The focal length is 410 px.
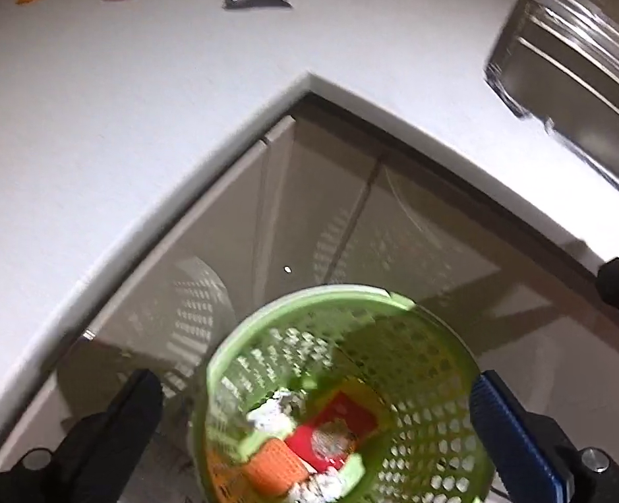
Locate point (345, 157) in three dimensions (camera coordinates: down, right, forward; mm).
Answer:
(-78, 30, 327)

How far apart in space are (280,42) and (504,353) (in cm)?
37.8

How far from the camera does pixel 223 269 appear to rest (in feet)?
1.23

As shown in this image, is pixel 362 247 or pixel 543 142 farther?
pixel 362 247

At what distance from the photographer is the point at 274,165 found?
13.55 inches

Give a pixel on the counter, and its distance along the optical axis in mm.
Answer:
(59, 158), 202 mm

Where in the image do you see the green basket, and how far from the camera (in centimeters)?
[428, 343], 37.9 centimeters

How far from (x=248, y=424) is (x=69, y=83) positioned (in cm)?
44.5

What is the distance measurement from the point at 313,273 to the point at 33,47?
405 millimetres

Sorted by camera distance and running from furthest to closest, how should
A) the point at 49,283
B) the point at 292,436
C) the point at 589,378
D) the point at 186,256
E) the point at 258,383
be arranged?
the point at 292,436 → the point at 258,383 → the point at 589,378 → the point at 186,256 → the point at 49,283

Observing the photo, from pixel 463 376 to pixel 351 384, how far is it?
0.684ft

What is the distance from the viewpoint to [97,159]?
0.20 meters

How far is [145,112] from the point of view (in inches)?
8.92

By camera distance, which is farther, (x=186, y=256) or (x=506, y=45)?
(x=506, y=45)

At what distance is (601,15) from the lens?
490mm

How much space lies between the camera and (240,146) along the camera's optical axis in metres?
0.25

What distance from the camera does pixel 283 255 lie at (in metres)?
0.51

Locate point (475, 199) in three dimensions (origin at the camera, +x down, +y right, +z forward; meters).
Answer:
(-0.039, 0.122, 0.280)

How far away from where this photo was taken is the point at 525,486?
7.1cm
